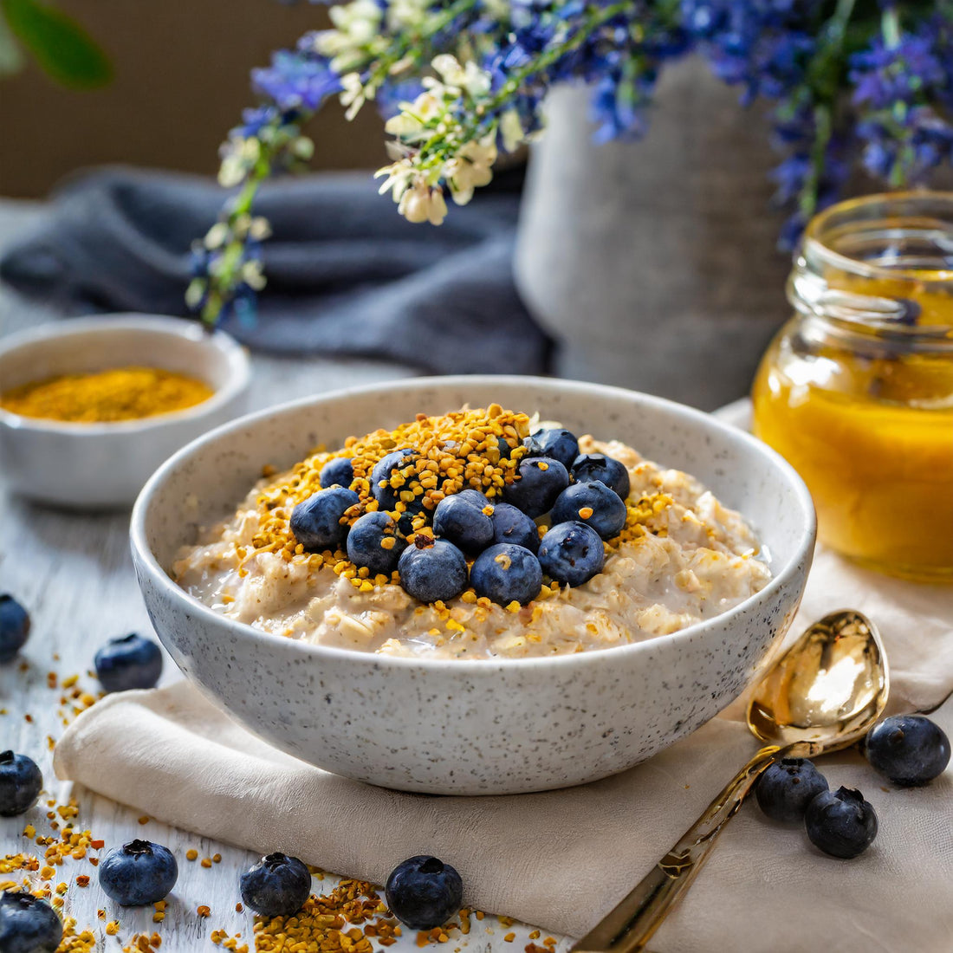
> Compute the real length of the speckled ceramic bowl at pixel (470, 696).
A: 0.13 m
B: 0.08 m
A
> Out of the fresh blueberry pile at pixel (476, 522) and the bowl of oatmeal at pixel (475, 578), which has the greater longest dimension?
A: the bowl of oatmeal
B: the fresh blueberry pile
A
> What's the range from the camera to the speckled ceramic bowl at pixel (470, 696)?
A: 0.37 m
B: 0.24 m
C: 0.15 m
A
